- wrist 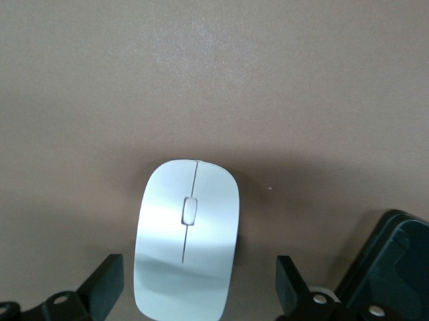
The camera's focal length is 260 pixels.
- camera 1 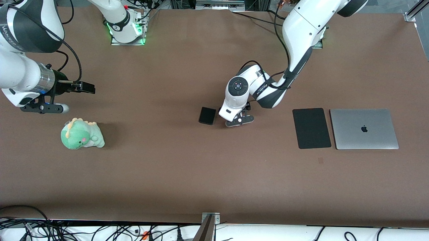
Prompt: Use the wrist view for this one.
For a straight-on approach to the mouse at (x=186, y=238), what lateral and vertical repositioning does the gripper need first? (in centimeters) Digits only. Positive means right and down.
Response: (-0.7, -2.1)

